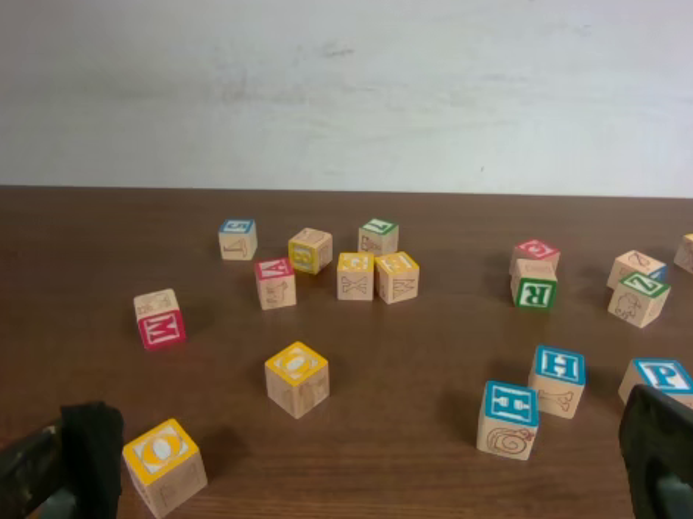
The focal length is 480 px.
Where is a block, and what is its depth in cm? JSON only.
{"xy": [161, 455], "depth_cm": 24.8}
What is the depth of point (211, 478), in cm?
27.1
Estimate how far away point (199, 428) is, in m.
0.300
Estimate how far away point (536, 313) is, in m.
0.404
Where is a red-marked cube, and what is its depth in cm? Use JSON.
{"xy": [161, 327], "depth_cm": 35.9}
